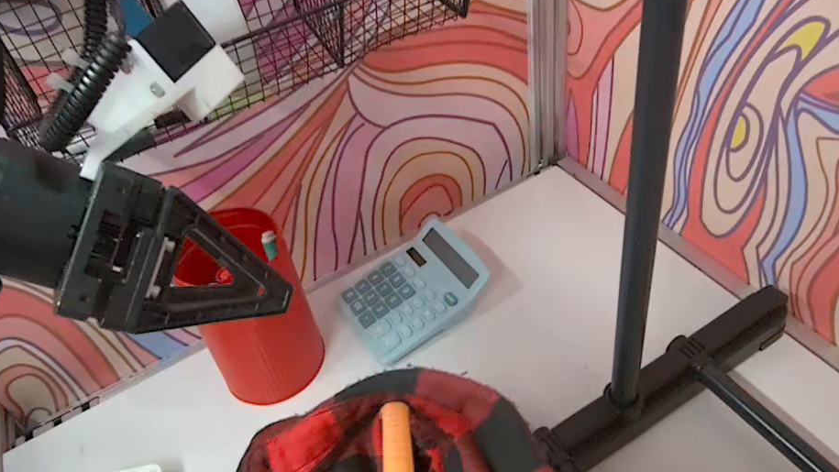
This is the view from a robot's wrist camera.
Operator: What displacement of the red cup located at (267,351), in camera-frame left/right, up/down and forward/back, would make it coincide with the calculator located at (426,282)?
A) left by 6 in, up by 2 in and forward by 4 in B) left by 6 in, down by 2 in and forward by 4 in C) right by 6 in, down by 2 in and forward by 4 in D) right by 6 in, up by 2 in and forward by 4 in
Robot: D
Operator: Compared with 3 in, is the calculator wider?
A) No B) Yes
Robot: B
